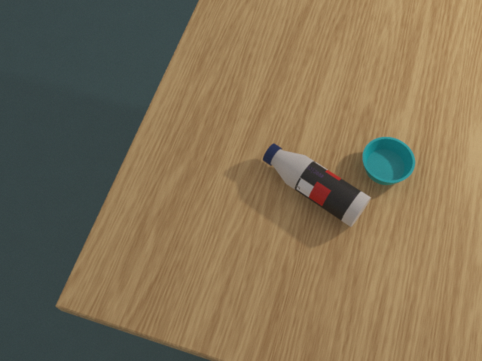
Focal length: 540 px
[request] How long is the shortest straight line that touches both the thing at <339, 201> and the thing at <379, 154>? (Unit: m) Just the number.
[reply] 0.032
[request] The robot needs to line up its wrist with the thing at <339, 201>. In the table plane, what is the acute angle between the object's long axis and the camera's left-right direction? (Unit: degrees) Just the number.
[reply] 38
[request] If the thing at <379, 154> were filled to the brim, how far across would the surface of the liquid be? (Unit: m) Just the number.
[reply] 0.067
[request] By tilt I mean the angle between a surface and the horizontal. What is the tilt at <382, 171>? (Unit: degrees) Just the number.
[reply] 0
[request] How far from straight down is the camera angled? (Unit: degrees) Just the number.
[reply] 26
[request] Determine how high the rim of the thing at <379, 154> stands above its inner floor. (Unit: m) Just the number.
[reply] 0.020
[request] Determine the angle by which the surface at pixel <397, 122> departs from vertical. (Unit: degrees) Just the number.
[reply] 90
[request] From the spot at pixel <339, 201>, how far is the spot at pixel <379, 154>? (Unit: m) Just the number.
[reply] 0.124
